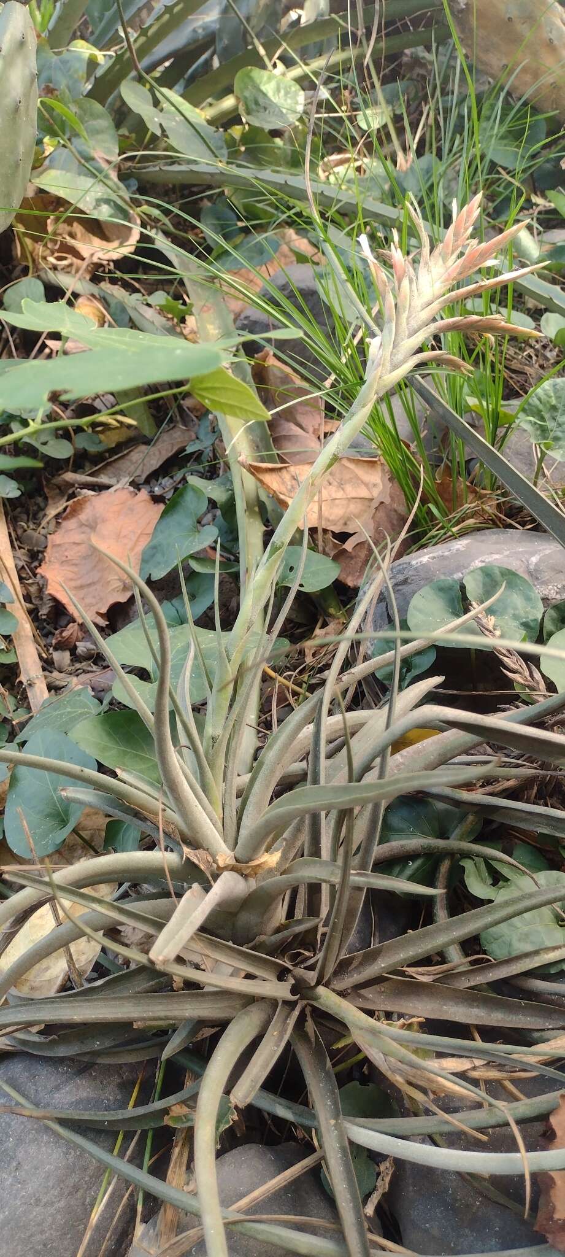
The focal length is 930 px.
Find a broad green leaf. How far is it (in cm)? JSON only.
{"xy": [143, 660], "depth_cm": 48.5}
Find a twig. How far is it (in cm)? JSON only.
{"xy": [514, 661], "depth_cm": 43.3}
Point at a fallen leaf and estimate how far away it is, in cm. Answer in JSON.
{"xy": [340, 494], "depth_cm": 60.4}
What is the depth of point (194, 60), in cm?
89.2
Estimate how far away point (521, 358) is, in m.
0.683
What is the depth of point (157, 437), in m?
0.710
